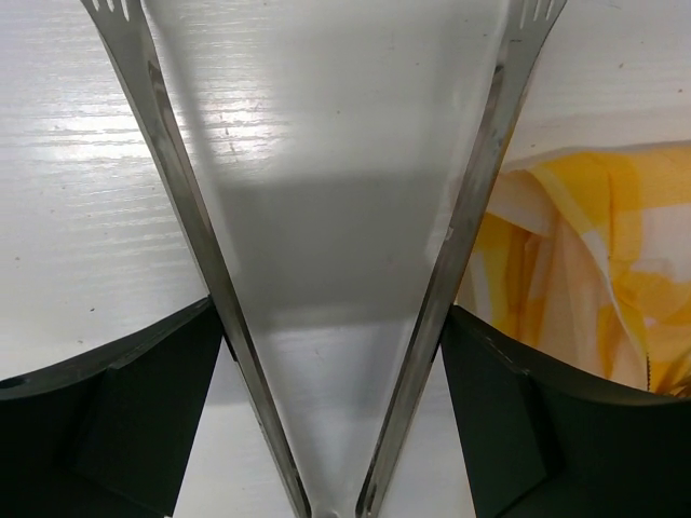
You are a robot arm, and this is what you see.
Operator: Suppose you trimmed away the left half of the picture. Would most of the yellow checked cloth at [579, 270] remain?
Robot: yes
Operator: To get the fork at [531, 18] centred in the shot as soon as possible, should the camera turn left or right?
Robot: right
